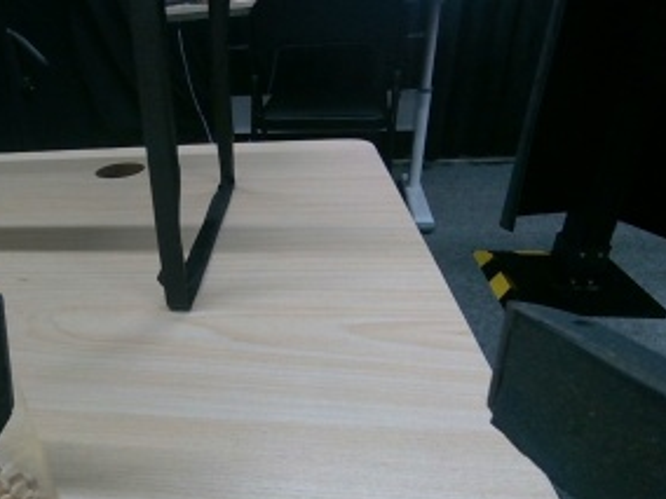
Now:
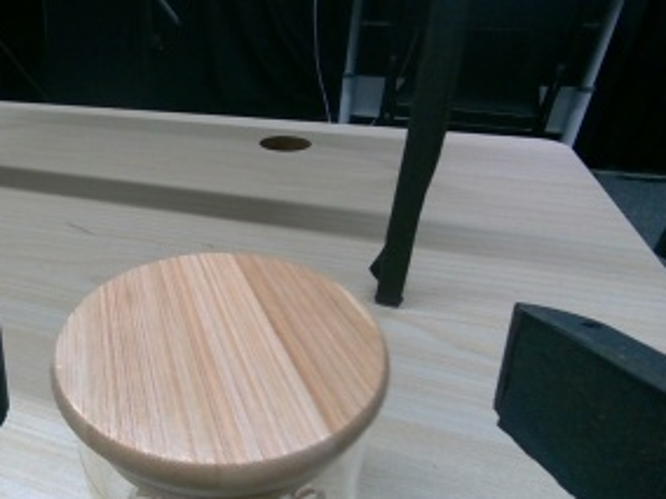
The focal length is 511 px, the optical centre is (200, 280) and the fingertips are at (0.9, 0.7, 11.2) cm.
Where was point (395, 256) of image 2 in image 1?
[171, 265]
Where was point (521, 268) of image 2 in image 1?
[307, 258]
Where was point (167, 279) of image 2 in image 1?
out of view
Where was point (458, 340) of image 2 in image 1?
[236, 333]
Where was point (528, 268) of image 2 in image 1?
[313, 257]
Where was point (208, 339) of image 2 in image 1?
out of view
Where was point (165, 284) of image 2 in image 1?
out of view
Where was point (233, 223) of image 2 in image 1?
[49, 253]
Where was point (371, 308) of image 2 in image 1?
[162, 316]
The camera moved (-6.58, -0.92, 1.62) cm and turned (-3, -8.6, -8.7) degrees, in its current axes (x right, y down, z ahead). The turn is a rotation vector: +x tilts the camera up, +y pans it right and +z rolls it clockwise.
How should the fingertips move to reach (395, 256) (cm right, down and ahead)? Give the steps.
In image 1: (171, 265)
Lens distortion: small
With the camera's turn undone = (171, 265) rotated by (3, 8.6, 8.7) degrees = (252, 240)
Parallax in x = 252 - 395 = -143 px
Pixels from centre = 252 - 200 = 52 px
Depth = (focal length · move right - pixels from centre · move ahead) / parallax = (511 · (-6.58) - 52 · 1.62) / (-143) = (-3362.38 - 84.24) / (-143) = -3446.62 / (-143) = 24.1 cm
Right of the camera = (x - centre x) · depth / focal length = (395 - 200) · 24.1 / 511 = 9.2 cm
Down from the camera = (y - centre y) · depth / focal length = (256 - 280) · 24.1 / 511 = -1.1 cm
Offset = (right, down, depth) - fingertips = (9.2, -1.1, 24.1) - (0.9, 0.7, 11.2) = (8.3, -1.8, 12.9) cm
Between the fingers? no
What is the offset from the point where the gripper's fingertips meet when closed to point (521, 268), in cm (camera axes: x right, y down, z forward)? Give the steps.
In image 1: (307, 258)
Lens distortion: small
With the camera's turn undone = (307, 258) rotated by (3, 8.6, 8.7) degrees = (395, 253)
Parallax in x = 395 - 521 = -126 px
Pixels from centre = 395 - 200 = 195 px
Depth = (focal length · move right - pixels from centre · move ahead) / parallax = (511 · (-6.58) - 195 · 1.62) / (-126) = (-3362.38 - 315.9) / (-126) = -3678.28 / (-126) = 29.2 cm
Right of the camera ≈ 18.5 cm
Down from the camera ≈ -0.7 cm
Offset = (right, down, depth) - fingertips = (18.5, -0.7, 29.2) - (0.9, 0.7, 11.2) = (17.6, -1.4, 18.0) cm
Between the fingers? no
